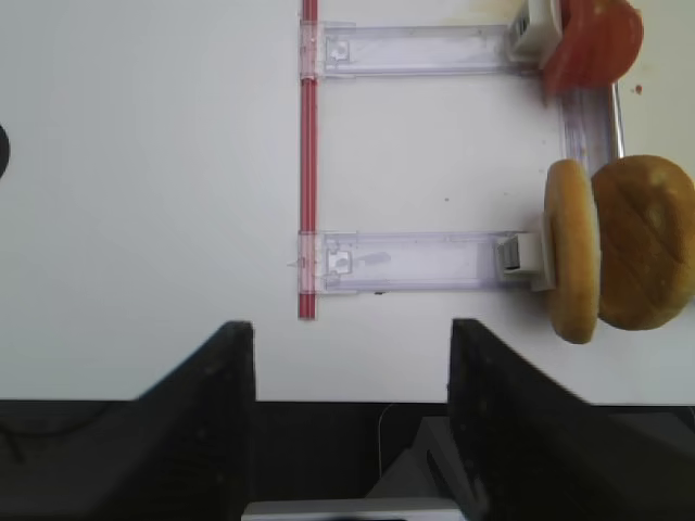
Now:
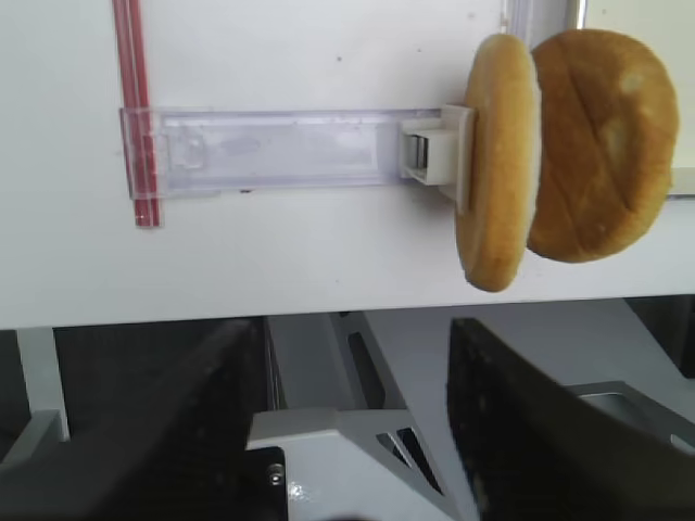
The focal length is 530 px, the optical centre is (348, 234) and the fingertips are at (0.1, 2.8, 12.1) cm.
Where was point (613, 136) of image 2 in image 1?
[654, 214]
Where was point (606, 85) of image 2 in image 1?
[641, 184]
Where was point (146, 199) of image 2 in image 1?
[307, 294]
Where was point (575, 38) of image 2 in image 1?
[615, 164]
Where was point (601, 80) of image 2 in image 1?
[637, 183]
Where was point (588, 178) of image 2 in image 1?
[644, 250]
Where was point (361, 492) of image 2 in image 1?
out of view
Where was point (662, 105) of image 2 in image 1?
[682, 186]
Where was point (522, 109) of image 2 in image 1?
[582, 198]
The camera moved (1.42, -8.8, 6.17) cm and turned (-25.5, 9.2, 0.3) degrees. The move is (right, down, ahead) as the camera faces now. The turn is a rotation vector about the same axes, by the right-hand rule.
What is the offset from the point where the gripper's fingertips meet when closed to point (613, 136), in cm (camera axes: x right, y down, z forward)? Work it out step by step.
Match in image 1: (654, 214)
Lens distortion: small
Corrected for the turn = (654, 214) rotated by (25.5, -9.2, -0.3) degrees = (577, -33)
Parallax in y = -33 − 136 = -169 px
Pixels from centre = -33 − 234 = -267 px
Depth = (focal length × move down − pixels from centre × move ahead) ÷ parallax = (530 × (-8.8) − (-267) × 6.17) ÷ (-169) = (-4664 − (-1647.39)) ÷ (-169) = -3016.61 ÷ (-169) = 17.8 cm
Right of the camera = (x − centre x) × depth ÷ focal length = (613 − 348) × 17.8 ÷ 530 = 8.9 cm
Down from the camera = (y − centre y) × depth ÷ focal length = (136 − 234) × 17.8 ÷ 530 = -3.3 cm
Offset = (right, down, depth) − fingertips = (8.9, -3.3, 17.8) − (0.1, 2.8, 12.1) = (8.8, -6.1, 5.7) cm
Would the fingertips close on that exact spot? no
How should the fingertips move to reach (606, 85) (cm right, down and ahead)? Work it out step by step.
Match in image 1: (641, 184)
Lens distortion: small
Corrected for the turn = (641, 184) rotated by (25.5, -9.2, -0.3) degrees = (571, -70)
Parallax in y = -70 − 85 = -155 px
Pixels from centre = -70 − 234 = -304 px
Depth = (focal length × move down − pixels from centre × move ahead) ÷ parallax = (530 × (-8.8) − (-304) × 6.17) ÷ (-155) = (-4664 − (-1875.68)) ÷ (-155) = -2788.32 ÷ (-155) = 18.0 cm
Right of the camera = (x − centre x) × depth ÷ focal length = (606 − 348) × 18.0 ÷ 530 = 8.8 cm
Down from the camera = (y − centre y) × depth ÷ focal length = (85 − 234) × 18.0 ÷ 530 = -5.1 cm
Offset = (right, down, depth) − fingertips = (8.8, -5.1, 18.0) − (0.1, 2.8, 12.1) = (8.7, -7.9, 5.9) cm
Would the fingertips close on that exact spot? no
